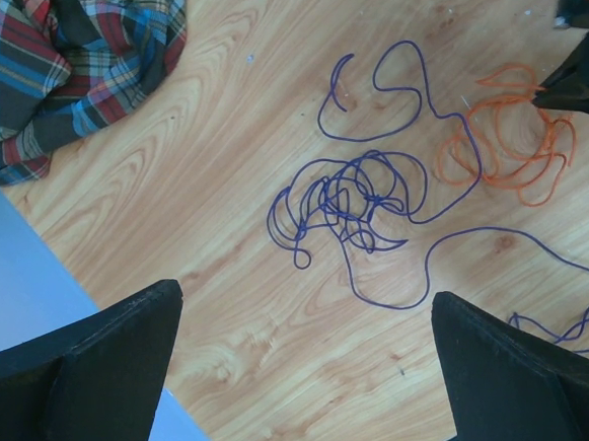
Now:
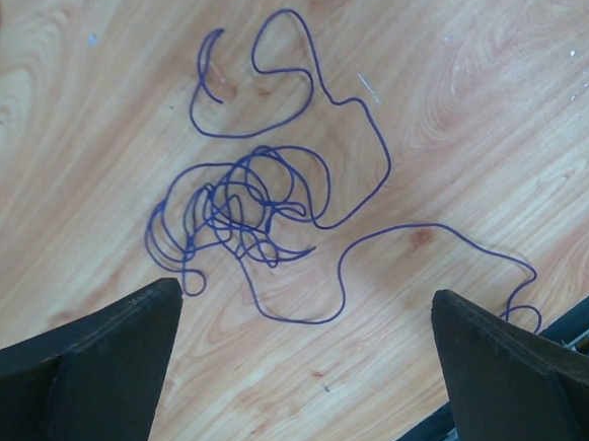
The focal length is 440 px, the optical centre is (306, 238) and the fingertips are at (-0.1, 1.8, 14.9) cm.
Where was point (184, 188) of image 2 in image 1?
[304, 179]
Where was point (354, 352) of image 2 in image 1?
[431, 341]
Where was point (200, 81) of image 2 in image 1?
[329, 93]
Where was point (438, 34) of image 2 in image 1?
[537, 66]
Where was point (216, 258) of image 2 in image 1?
[322, 240]
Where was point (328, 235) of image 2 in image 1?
[420, 232]
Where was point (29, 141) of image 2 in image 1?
[191, 134]
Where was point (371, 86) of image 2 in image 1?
[471, 106]
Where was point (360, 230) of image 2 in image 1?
[448, 230]
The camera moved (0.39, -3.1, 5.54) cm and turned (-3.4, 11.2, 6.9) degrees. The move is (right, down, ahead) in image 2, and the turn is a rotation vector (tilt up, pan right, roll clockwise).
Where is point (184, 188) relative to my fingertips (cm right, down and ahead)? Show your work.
Same point in image 1: (304, 179)
Lens distortion: small
Corrected for the turn = (304, 179) rotated by (3.4, -11.2, -6.9) degrees = (208, 157)
Disparity in y = 157 - 188 = -31 px
Pixels from centre = 157 - 238 = -81 px
Depth = (focal length × move down - pixels from centre × move ahead) / disparity = (440 × (-3.1) - (-81) × 5.54) / (-31) = (-1364 - (-448.74)) / (-31) = -915.26 / (-31) = 29.5 cm
Right of the camera = (x - centre x) × depth / focal length = (184 - 306) × 29.5 / 440 = -8.2 cm
Down from the camera = (y - centre y) × depth / focal length = (188 - 238) × 29.5 / 440 = -3.4 cm
From the fingertips = (right, down, depth) - fingertips = (-8.2, -3.4, 29.5) - (-0.1, 1.8, 14.9) = (-8.1, -5.2, 14.6) cm
Between the fingers? no
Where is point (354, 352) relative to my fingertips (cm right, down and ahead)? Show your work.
Same point in image 1: (431, 341)
Lens distortion: small
Corrected for the turn = (431, 341) rotated by (3.4, -11.2, -6.9) degrees = (350, 301)
Disparity in y = 301 - 352 = -51 px
Pixels from centre = 301 - 238 = 63 px
Depth = (focal length × move down - pixels from centre × move ahead) / disparity = (440 × (-3.1) - 63 × 5.54) / (-51) = (-1364 - 349.02) / (-51) = -1713.02 / (-51) = 33.6 cm
Right of the camera = (x - centre x) × depth / focal length = (354 - 306) × 33.6 / 440 = 3.7 cm
Down from the camera = (y - centre y) × depth / focal length = (352 - 238) × 33.6 / 440 = 8.7 cm
From the fingertips = (right, down, depth) - fingertips = (3.7, 8.7, 33.6) - (-0.1, 1.8, 14.9) = (3.8, 6.9, 18.7) cm
Between the fingers? no
